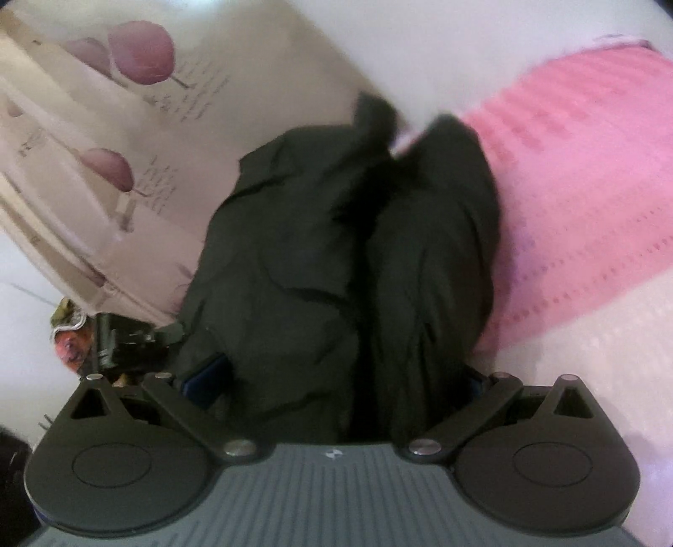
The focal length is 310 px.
farther object (the point at (502, 131) | the cream curtain at (105, 147))	The cream curtain at (105, 147).
the point at (292, 118) → the cream curtain at (105, 147) length	0.37 m.
the point at (172, 155) → the point at (538, 306) length	0.57 m.
